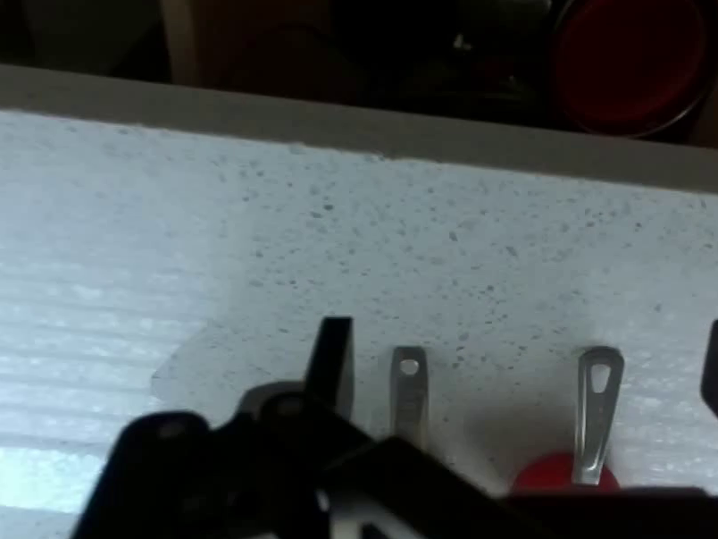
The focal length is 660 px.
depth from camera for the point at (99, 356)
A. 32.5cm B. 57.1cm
A
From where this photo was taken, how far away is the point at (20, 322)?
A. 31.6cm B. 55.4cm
A
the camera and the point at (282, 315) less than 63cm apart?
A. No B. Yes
B
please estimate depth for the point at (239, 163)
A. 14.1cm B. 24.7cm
B
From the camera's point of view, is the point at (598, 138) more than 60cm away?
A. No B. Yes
A
